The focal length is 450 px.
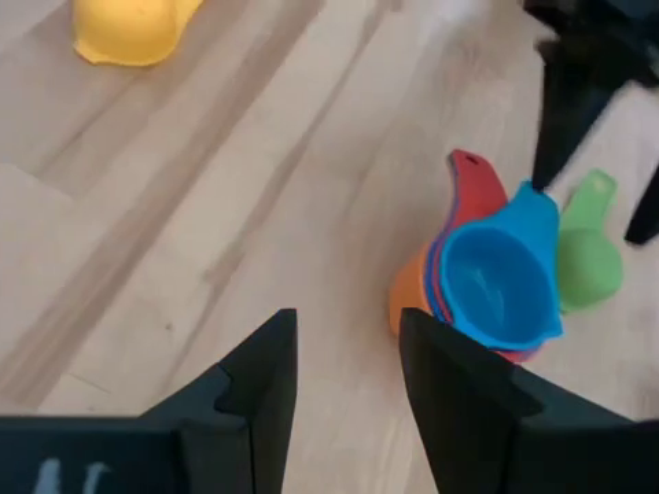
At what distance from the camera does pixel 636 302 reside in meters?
0.359

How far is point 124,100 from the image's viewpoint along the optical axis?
26.8 cm

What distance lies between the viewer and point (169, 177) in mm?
259

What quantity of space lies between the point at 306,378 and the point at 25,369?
0.138 metres

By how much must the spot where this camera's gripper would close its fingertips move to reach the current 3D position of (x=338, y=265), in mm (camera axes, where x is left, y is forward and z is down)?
(-1, 168, -8)

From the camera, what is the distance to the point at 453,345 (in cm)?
8.4

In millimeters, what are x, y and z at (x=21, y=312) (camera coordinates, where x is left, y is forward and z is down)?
(149, 205, 32)

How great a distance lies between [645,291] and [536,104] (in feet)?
0.600

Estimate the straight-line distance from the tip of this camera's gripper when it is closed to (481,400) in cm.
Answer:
4.6

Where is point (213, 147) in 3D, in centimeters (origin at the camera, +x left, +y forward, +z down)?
(7.4, 27.8, -6.3)

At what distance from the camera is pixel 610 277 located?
12.62 inches

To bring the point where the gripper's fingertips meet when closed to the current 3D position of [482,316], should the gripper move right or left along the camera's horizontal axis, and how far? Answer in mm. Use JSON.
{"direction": "right", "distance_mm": 83}

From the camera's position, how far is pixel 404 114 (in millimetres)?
349

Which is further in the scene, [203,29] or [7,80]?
[203,29]

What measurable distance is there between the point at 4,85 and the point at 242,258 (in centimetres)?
17.0

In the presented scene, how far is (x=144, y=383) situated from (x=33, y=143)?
148 mm

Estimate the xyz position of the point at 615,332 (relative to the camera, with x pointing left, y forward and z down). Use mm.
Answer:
(-211, 339, 64)

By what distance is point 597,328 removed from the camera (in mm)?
335

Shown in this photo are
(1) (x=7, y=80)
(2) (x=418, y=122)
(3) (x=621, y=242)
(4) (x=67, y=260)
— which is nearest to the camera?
(4) (x=67, y=260)

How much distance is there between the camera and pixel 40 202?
0.227m

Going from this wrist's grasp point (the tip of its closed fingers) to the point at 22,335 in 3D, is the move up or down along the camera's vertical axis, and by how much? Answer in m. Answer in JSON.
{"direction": "down", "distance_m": 0.023}

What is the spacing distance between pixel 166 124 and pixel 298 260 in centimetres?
11.8

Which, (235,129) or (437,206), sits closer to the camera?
(235,129)

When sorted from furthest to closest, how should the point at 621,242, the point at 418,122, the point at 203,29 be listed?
the point at 621,242, the point at 418,122, the point at 203,29

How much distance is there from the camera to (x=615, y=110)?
45.5cm

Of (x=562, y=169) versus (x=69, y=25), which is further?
(x=69, y=25)

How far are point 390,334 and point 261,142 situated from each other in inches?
5.84
